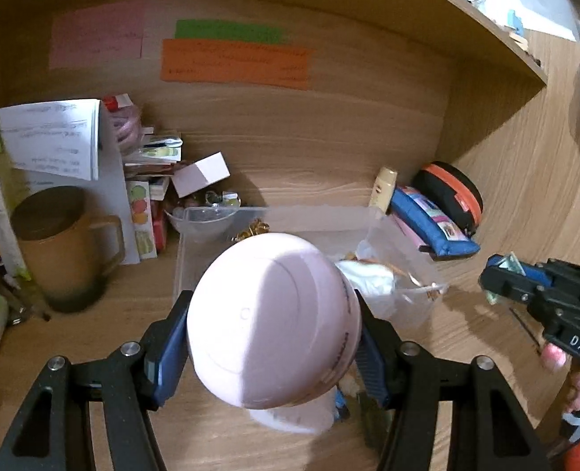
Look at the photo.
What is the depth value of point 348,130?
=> Looks like 42.8 cm.
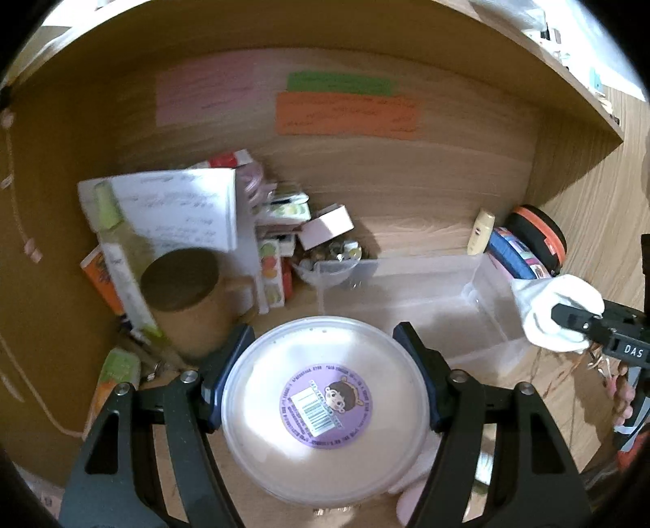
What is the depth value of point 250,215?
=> Looks like 23.1 cm.
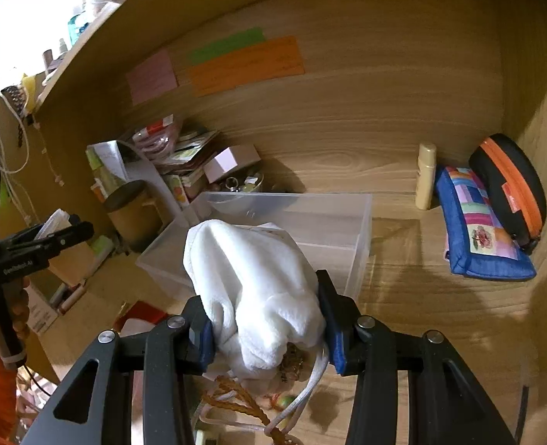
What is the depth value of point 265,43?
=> Looks like 28.5 cm.
